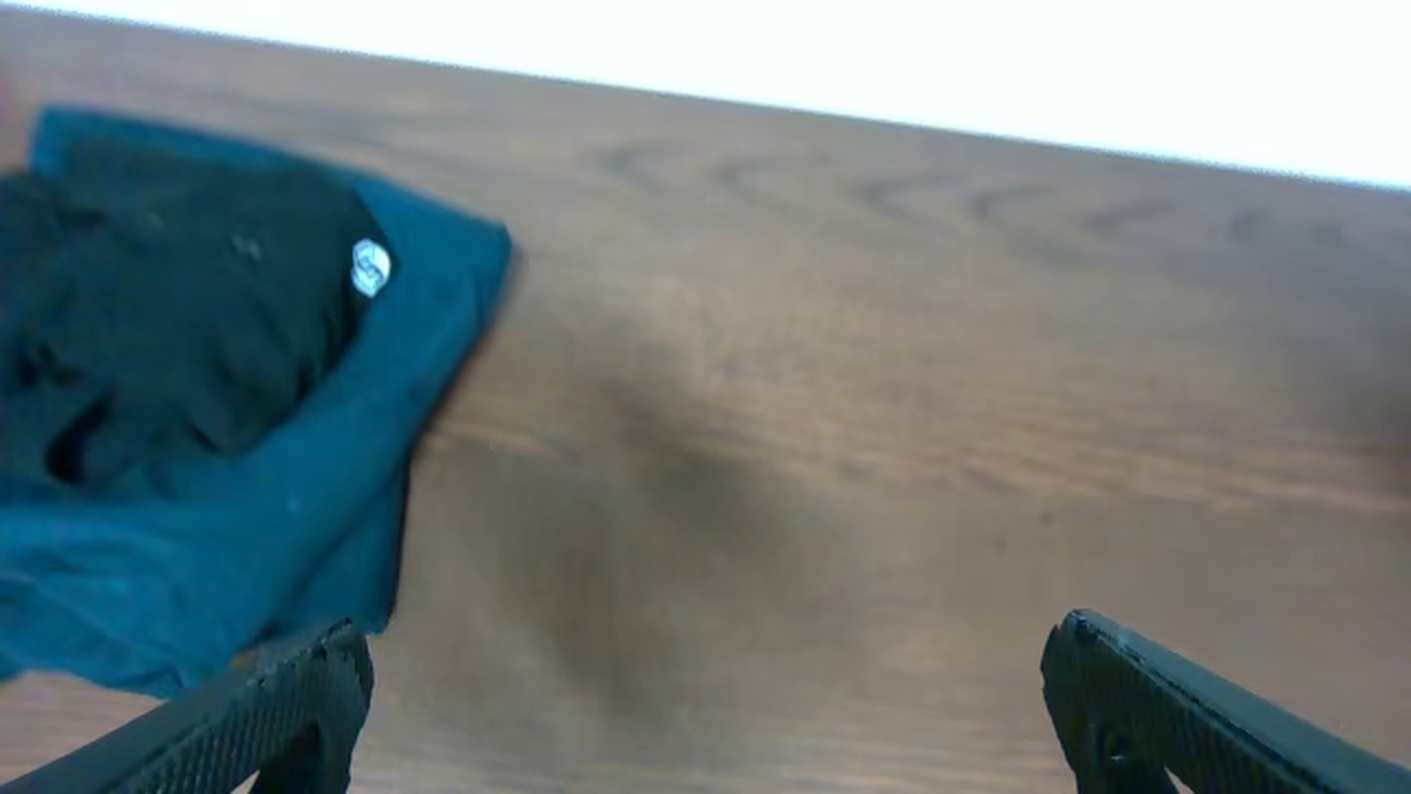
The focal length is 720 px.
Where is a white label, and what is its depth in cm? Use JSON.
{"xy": [369, 254], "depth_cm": 36.9}
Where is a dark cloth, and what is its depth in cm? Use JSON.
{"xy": [232, 550], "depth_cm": 28.3}
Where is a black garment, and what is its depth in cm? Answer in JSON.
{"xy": [184, 305], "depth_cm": 28.5}
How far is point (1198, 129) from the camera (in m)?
0.62
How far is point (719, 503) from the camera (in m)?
0.40
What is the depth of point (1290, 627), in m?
0.41
